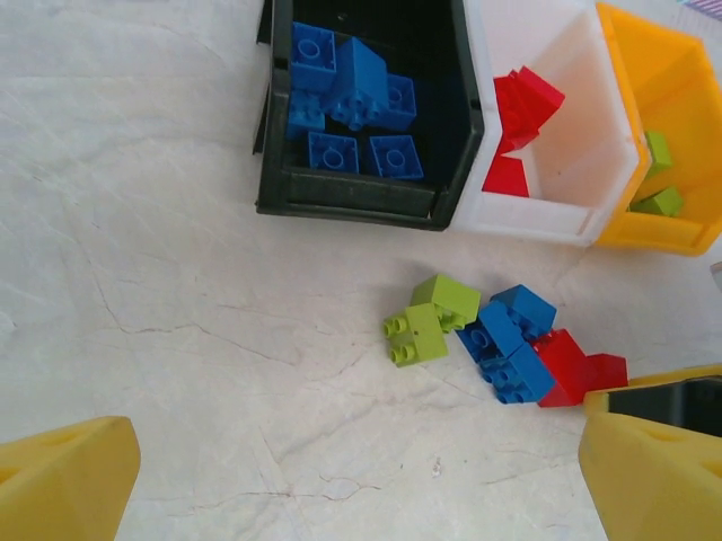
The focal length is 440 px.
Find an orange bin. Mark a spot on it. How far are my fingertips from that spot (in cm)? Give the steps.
Where the fingertips would meet: at (358, 439), depth ≈ 9.3 cm
Orange bin: at (666, 68), depth ≈ 38.6 cm
Ahead = object depth − fingertip depth = 38.6 − 9.3 = 29.3 cm
Right of the fingertips ≈ 27.4 cm
Down from the fingertips ≈ -21.5 cm
Distance = √(ahead² + right² + down²) = √(29.3² + 27.4² + (-21.5)²) = 45.5 cm
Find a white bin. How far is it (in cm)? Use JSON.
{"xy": [564, 96], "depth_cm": 31.5}
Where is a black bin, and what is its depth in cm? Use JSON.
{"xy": [351, 198], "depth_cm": 25.5}
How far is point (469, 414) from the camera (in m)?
0.279
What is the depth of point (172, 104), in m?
0.276
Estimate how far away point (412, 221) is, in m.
0.272
